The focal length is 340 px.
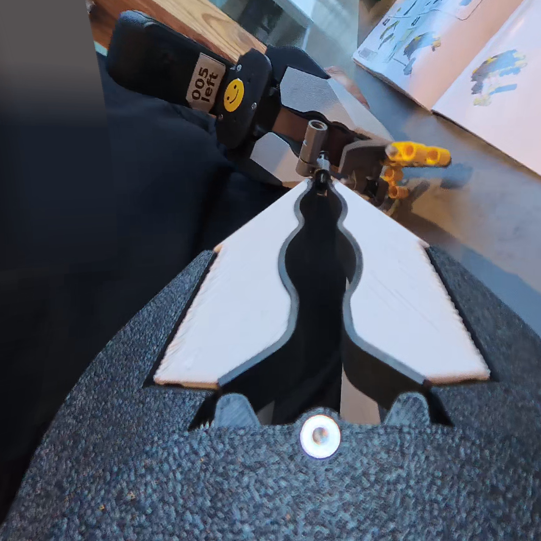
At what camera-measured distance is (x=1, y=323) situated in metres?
0.21

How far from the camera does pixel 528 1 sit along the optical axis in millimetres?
135

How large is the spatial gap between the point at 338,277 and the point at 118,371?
9.15 inches

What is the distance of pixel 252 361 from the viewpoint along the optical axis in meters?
0.07

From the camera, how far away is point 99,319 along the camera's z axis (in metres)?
0.24

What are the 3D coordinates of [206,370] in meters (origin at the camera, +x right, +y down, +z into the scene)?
(-0.011, 0.018, 0.071)

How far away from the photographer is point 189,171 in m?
0.31

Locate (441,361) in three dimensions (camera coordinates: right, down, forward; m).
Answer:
(0.034, 0.017, 0.066)

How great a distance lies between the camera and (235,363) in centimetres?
7.1

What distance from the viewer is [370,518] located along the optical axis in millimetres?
48

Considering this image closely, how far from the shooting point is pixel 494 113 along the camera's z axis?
0.438 feet

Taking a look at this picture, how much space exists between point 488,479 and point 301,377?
0.693 feet

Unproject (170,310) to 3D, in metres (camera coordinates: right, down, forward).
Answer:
(-0.021, 0.008, 0.084)

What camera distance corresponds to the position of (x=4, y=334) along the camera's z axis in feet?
0.69

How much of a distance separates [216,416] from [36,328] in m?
0.19
